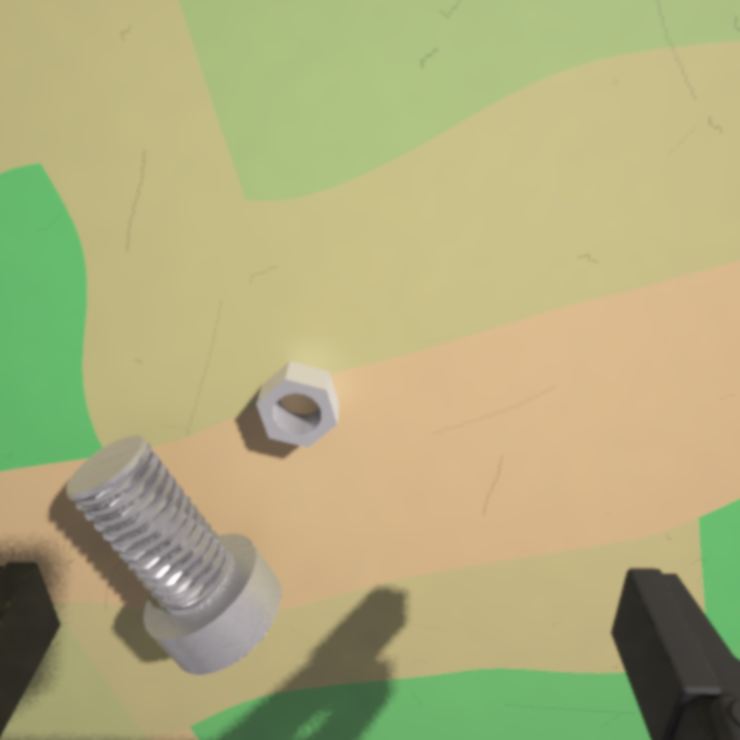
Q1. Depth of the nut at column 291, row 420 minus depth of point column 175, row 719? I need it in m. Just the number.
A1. -0.061

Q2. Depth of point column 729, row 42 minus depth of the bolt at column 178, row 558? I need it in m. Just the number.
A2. -0.029

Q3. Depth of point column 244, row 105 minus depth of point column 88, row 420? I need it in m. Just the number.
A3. -0.034

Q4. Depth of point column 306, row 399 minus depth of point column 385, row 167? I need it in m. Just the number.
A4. 0.025

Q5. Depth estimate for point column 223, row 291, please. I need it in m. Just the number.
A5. 0.130

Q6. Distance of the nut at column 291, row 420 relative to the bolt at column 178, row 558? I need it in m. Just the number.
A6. 0.039

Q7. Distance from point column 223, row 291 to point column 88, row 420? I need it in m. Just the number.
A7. 0.049

